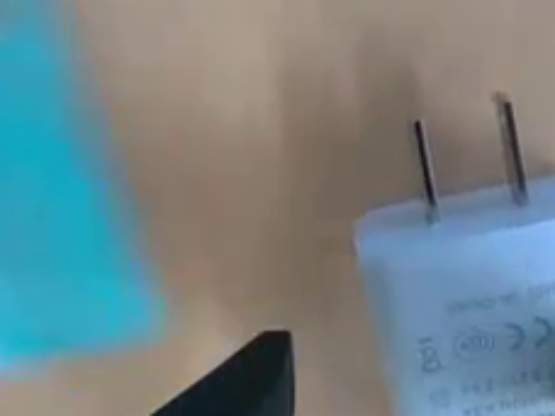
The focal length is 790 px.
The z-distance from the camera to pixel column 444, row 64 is 12 cm.
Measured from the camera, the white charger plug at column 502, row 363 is 10 cm away.
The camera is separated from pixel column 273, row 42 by 12 cm.
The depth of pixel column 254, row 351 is 10 cm.
